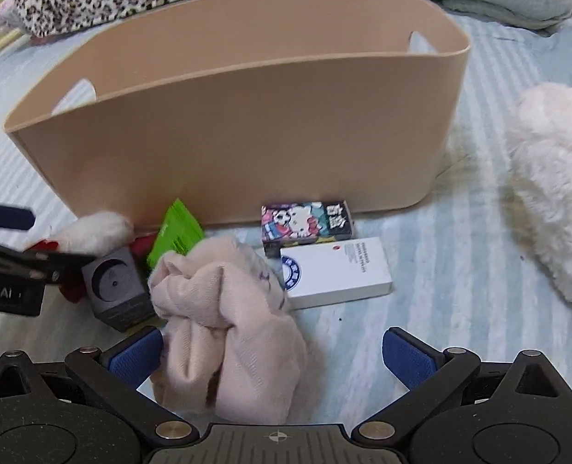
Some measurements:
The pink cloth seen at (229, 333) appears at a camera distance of 0.12 m.
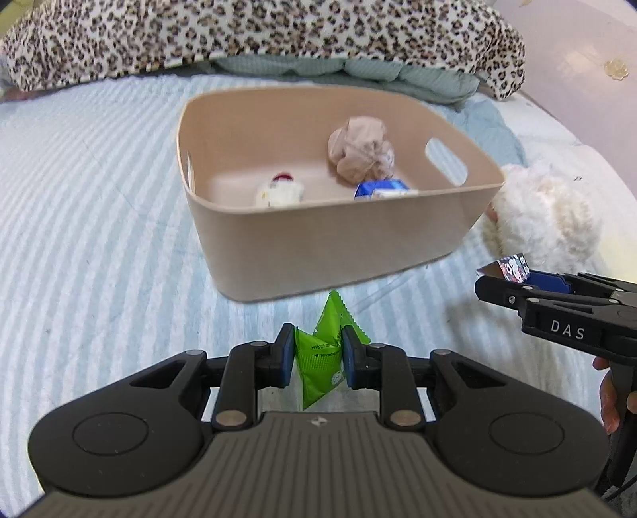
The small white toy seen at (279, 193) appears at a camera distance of 0.27 m.
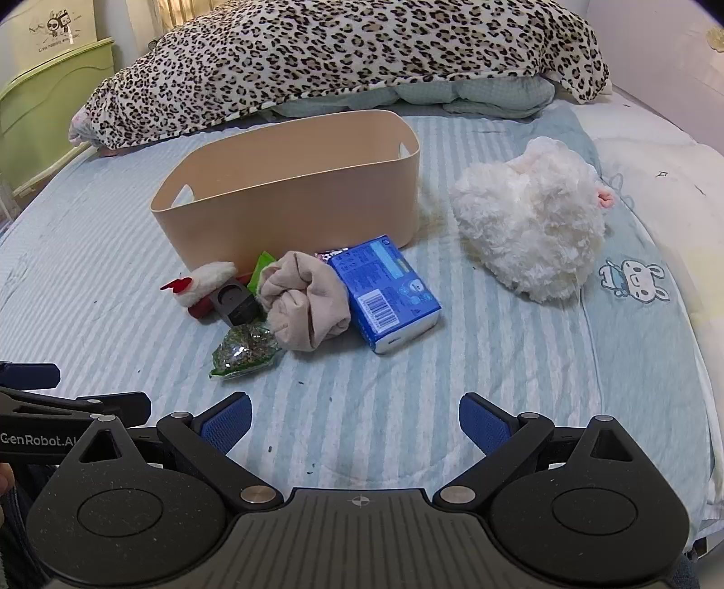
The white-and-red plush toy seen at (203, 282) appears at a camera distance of 0.31 m.
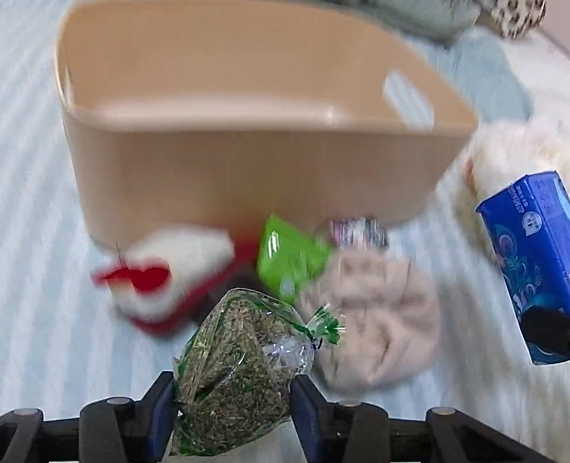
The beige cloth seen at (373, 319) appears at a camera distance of 0.22 m.
